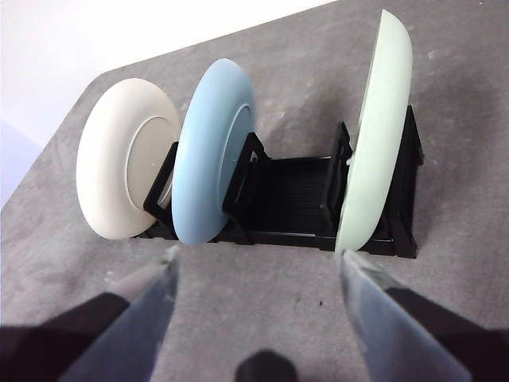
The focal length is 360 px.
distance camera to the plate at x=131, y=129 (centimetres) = 39.1
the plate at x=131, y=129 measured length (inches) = 7.3
